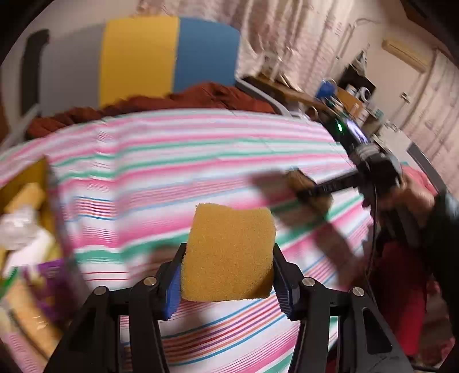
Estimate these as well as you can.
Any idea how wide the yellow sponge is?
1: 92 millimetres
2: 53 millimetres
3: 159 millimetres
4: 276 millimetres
2: 53 millimetres
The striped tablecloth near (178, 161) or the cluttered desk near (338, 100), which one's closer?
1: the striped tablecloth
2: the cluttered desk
1: the striped tablecloth
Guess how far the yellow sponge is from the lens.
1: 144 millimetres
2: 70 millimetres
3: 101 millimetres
3: 101 millimetres
